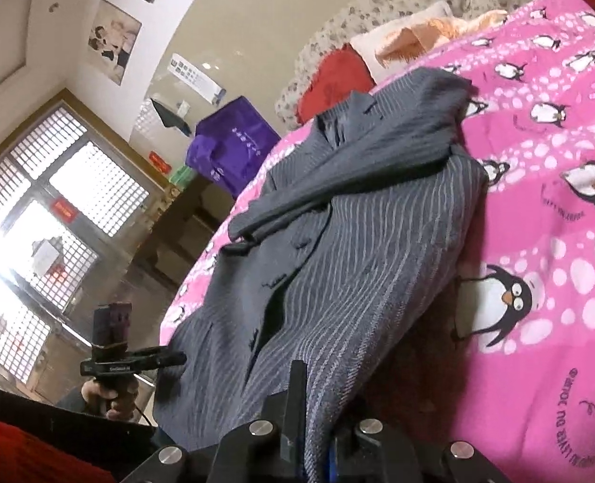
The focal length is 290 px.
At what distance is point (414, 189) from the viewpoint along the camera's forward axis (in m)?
0.253

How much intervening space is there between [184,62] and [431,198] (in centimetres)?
213.7

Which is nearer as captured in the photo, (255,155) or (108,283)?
(255,155)

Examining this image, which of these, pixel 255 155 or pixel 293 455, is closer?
pixel 293 455

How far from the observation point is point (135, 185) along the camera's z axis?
2609mm

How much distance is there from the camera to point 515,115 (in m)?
0.235

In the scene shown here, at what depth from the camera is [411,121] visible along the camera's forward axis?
0.300 metres

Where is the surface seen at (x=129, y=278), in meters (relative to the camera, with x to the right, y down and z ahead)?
(-1.578, 0.289, 2.416)

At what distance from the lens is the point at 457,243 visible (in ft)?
0.532

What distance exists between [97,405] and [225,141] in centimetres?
91.1

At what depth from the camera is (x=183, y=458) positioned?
0.189 feet

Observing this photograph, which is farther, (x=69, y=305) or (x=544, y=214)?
(x=69, y=305)

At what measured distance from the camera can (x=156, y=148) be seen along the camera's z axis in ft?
8.346

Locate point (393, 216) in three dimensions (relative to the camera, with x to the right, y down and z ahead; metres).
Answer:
(0.081, -0.023, 0.241)

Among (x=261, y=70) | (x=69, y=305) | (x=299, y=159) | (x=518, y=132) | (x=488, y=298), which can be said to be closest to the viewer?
(x=488, y=298)

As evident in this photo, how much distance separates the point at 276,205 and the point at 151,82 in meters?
2.265

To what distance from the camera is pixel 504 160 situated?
214 millimetres

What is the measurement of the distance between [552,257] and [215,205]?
2831 mm

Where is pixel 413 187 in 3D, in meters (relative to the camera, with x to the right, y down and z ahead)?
(0.108, -0.054, 0.258)

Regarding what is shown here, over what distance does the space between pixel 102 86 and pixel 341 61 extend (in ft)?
7.996

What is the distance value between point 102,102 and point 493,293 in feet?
10.867

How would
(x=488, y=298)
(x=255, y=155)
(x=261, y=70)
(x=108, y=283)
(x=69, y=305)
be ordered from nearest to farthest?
(x=488, y=298)
(x=255, y=155)
(x=261, y=70)
(x=69, y=305)
(x=108, y=283)

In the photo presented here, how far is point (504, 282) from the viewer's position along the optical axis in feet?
0.462
